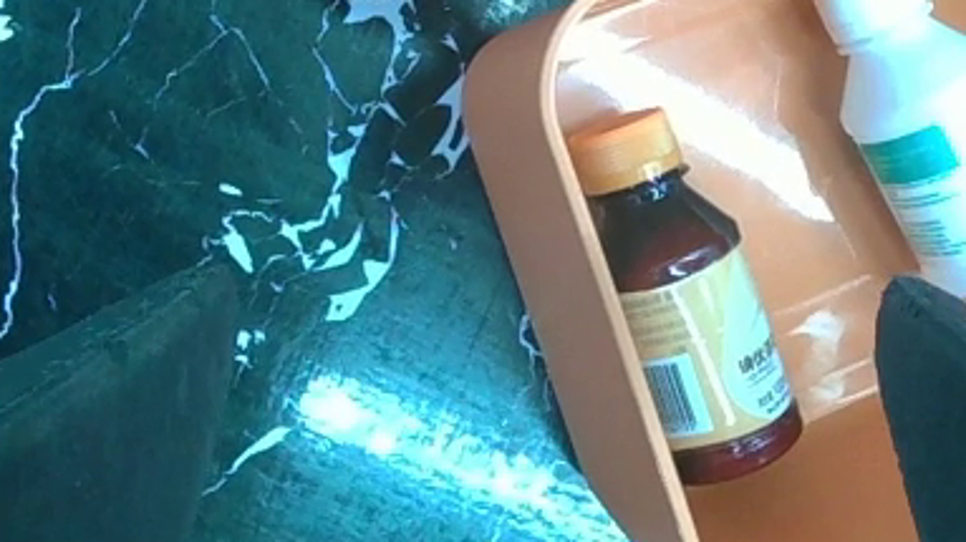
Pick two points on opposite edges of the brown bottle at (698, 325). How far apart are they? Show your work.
Actual size ≈ 10.0 cm
Endpoints: (628, 114), (748, 472)
Apparent size = √((748 − 628)² + (472 − 114)²) = 378 px
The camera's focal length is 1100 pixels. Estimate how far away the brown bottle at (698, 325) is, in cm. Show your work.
Distance = focal length × actual size / apparent size = 1100 × 10.0 / 378 = 29.1 cm
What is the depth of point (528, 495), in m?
0.324
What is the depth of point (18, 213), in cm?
28.4
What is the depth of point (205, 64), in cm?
29.4
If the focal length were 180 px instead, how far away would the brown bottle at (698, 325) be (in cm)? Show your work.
Distance = focal length × actual size / apparent size = 180 × 10.0 / 378 = 4.8 cm
